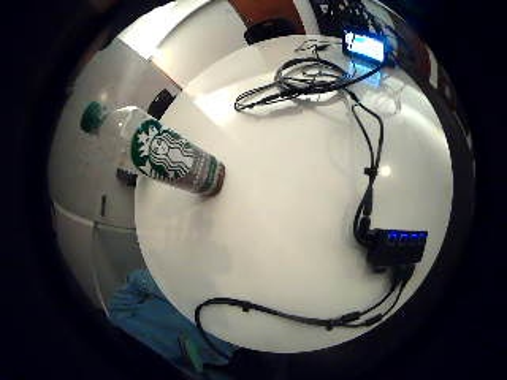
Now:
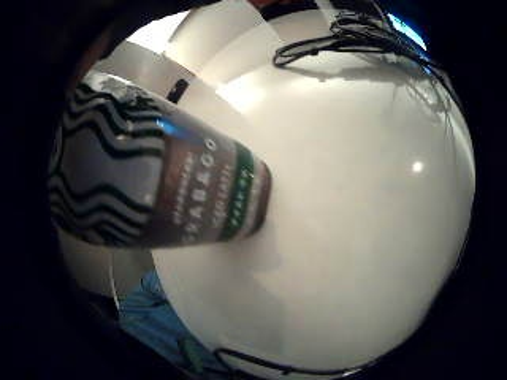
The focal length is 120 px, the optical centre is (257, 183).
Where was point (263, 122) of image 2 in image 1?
[224, 145]
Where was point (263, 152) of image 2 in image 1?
[223, 159]
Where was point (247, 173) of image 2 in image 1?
[214, 165]
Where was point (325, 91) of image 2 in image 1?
[252, 129]
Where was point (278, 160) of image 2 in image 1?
[228, 163]
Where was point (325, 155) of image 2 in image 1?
[245, 160]
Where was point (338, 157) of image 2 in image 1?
[249, 160]
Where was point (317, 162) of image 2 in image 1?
[242, 162]
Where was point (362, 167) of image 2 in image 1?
[257, 163]
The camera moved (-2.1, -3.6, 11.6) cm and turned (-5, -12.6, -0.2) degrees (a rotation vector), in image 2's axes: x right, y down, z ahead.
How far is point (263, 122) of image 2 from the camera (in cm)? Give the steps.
Match in image 1: (224, 145)
Lens distortion: small
Without the rotation = (224, 145) rotated by (5, 12.6, 0.2) degrees = (251, 135)
Shift in y = 135 − 122 = 13 px
Pixels from centre = 135 − 183 = -48 px
Depth = (focal length × move down − pixels from centre × move ahead) ÷ shift = (120 × (-3.6) − (-48) × 11.6) ÷ 13 = (-432 − (-556.8)) ÷ 13 = 124.8 ÷ 13 = 9.6 cm
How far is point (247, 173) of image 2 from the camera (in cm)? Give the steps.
Match in image 1: (214, 165)
Lens distortion: small
Without the rotation = (214, 165) rotated by (5, 12.6, 0.2) degrees = (242, 155)
Shift in y = 155 − 173 = -18 px
Pixels from centre = 155 − 183 = -28 px
Depth = (focal length × move down − pixels from centre × move ahead) ÷ shift = (120 × (-3.6) − (-28) × 11.6) ÷ (-18) = (-432 − (-324.8)) ÷ (-18) = -107.2 ÷ (-18) = 6.0 cm
